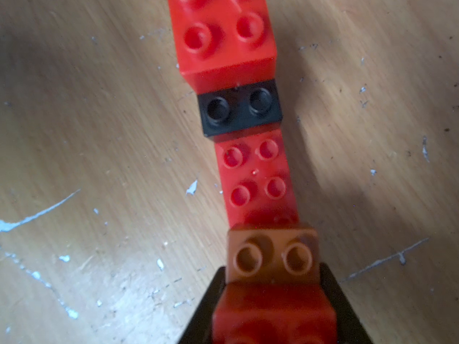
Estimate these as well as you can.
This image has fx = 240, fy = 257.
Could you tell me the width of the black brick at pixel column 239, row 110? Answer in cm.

Maybe 1.6 centimeters.

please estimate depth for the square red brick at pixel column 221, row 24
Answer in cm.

Looks like 7.9 centimeters.

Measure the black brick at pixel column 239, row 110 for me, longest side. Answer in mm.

Maybe 30 millimeters.

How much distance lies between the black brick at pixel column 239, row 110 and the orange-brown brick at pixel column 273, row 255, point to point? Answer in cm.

Just about 4.8 centimeters.

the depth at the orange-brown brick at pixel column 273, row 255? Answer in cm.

Roughly 7.4 centimeters.

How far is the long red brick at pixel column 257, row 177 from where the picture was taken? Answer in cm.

9.5 centimeters from the camera.

